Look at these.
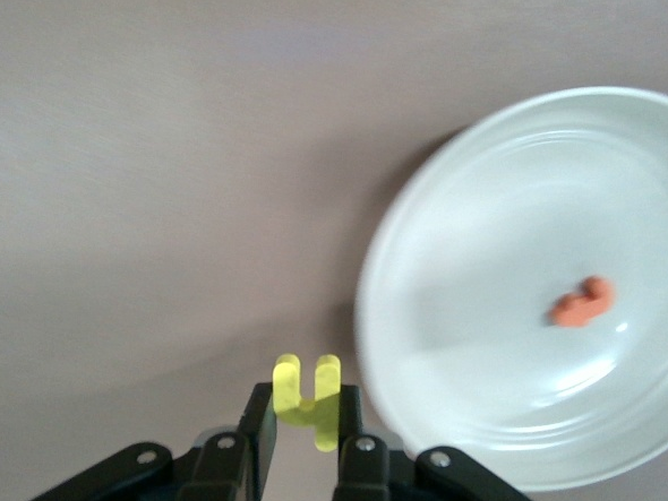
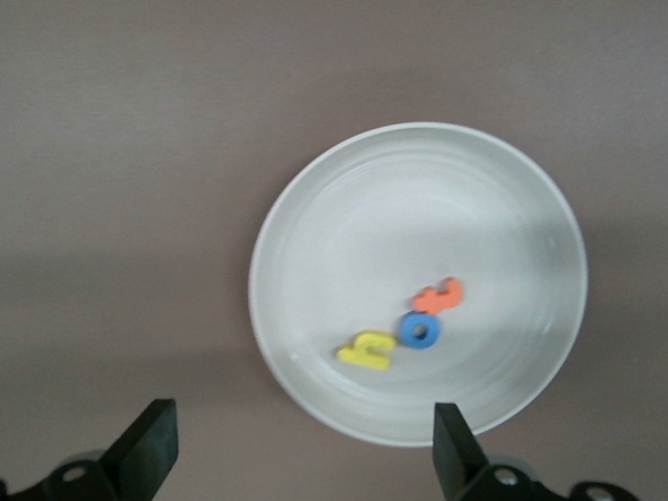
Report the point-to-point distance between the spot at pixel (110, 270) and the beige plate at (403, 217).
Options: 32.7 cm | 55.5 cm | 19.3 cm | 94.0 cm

19.3 cm

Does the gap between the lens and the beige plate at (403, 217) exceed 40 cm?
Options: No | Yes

No

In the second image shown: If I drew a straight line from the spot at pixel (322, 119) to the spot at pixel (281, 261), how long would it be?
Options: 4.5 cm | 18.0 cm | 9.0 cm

9.0 cm

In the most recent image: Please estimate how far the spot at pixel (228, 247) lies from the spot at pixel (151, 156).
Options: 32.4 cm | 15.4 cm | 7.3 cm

7.3 cm

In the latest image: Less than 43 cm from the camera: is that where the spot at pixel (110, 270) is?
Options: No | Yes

Yes

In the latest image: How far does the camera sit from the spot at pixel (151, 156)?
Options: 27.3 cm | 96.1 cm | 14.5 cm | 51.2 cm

27.3 cm

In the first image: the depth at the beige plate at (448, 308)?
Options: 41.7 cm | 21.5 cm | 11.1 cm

21.5 cm

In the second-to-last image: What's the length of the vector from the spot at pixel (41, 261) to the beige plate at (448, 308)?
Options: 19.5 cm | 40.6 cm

19.5 cm

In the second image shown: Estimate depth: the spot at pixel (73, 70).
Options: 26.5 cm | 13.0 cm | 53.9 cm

26.5 cm

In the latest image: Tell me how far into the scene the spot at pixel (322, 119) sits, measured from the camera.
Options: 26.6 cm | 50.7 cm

26.6 cm

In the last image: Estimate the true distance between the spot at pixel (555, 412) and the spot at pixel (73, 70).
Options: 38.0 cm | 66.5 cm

38.0 cm

